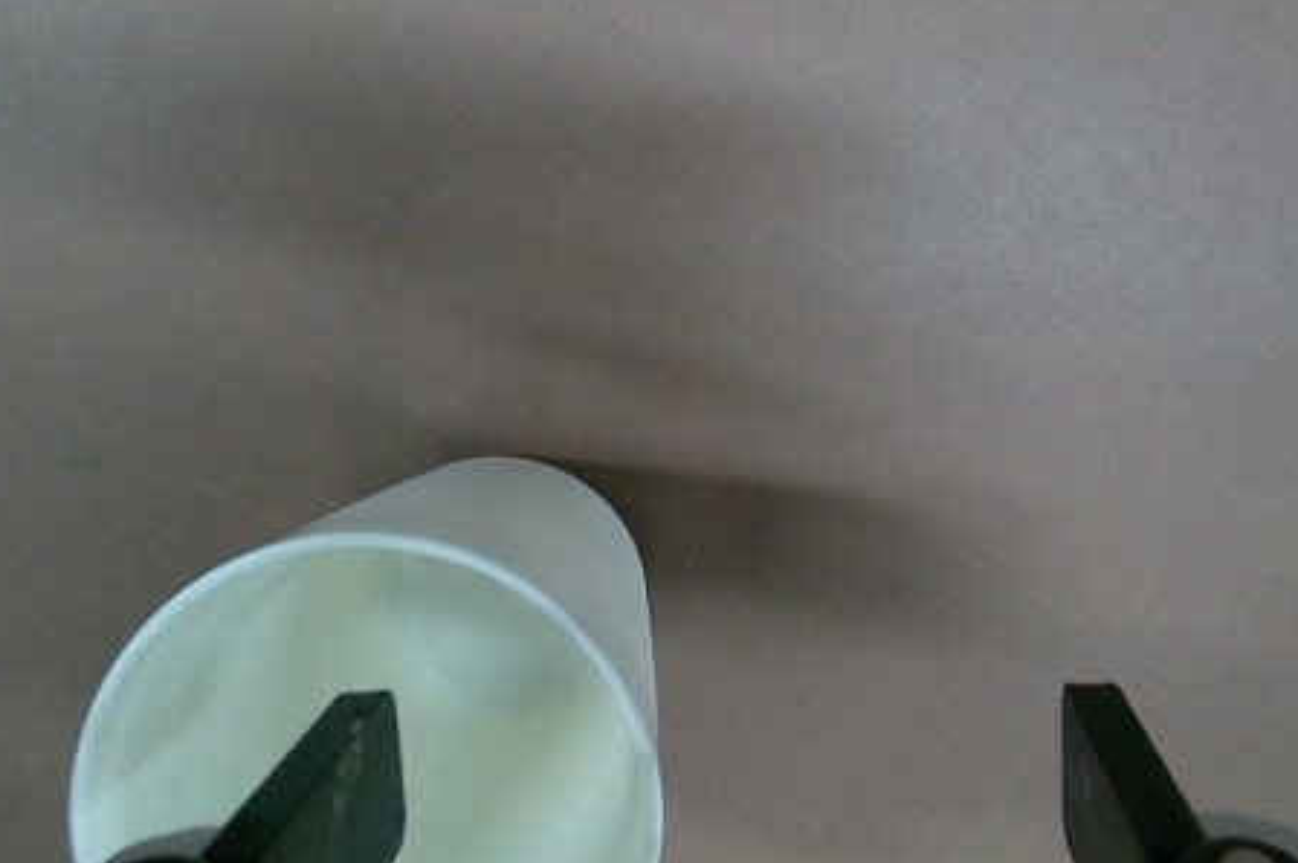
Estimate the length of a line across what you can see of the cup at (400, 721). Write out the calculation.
True span ≈ 7.1 cm
Edge pixels: (88, 721), (653, 721)
Apparent span = 653 − 88 = 565 px
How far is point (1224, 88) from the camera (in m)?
0.218
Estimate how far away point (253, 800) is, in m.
0.119
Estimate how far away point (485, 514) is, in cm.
16.2
